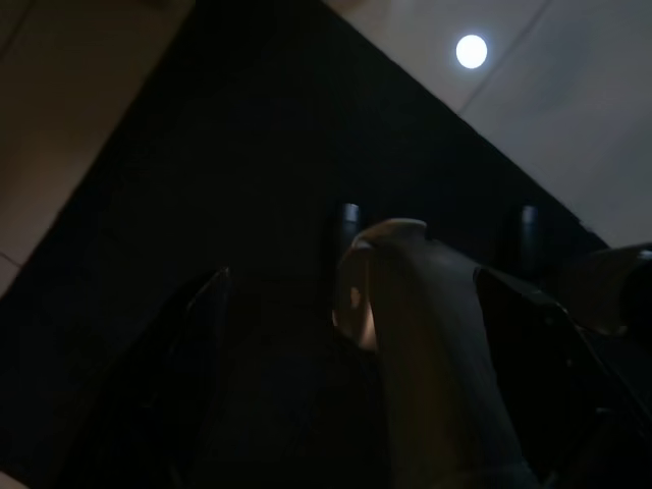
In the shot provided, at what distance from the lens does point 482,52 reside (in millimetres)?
562

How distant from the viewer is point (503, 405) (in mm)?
88

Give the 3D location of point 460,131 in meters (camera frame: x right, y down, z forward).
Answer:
(0.186, -0.159, 0.568)

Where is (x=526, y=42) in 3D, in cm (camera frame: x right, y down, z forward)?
(27.6, -28.4, 56.3)

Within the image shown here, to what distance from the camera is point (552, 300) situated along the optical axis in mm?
86

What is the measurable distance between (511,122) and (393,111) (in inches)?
6.78

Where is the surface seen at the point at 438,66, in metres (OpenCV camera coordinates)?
(0.153, -0.248, 0.561)

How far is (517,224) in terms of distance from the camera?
22.68 inches

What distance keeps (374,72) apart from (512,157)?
229 millimetres

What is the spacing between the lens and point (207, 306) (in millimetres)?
89

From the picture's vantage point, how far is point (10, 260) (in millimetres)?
554

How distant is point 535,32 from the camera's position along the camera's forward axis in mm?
562

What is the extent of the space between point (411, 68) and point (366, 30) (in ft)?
0.260

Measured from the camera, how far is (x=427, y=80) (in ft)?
1.840

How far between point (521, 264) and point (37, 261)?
672 mm

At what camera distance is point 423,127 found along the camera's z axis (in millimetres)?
562
